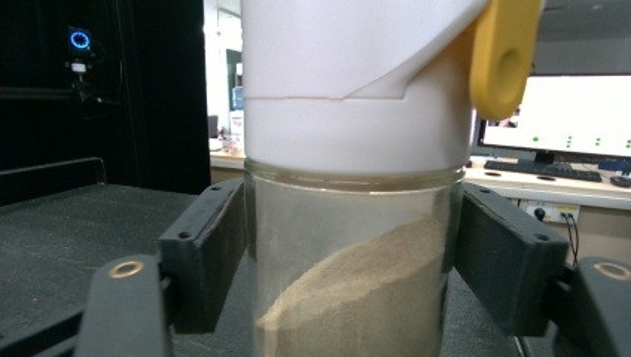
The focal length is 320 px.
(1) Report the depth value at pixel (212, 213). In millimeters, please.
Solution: around 82 millimeters
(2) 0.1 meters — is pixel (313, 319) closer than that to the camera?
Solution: yep
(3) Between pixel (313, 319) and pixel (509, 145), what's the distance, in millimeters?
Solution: around 1569 millimeters
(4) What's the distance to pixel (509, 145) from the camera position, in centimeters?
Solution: around 139.0 centimeters
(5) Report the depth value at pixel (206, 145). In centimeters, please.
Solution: around 156.7 centimeters
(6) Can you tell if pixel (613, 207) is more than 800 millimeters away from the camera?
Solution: yep
